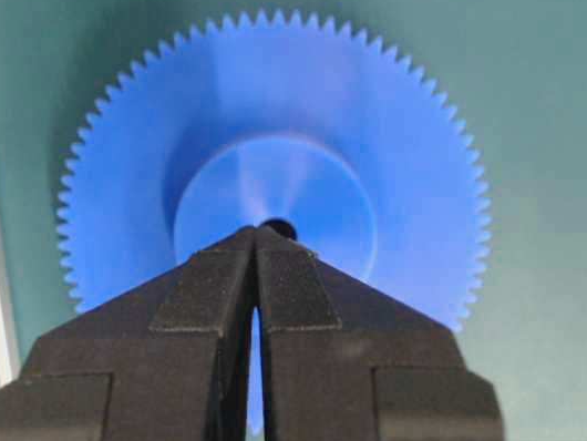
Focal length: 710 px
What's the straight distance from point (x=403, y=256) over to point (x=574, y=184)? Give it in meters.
0.062 m
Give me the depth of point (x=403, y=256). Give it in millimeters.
216 mm
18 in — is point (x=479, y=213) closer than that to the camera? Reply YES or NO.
YES
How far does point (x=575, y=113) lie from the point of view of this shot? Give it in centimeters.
22.3 cm
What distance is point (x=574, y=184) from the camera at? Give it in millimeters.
228 mm
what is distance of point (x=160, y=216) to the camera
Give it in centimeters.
20.8 cm
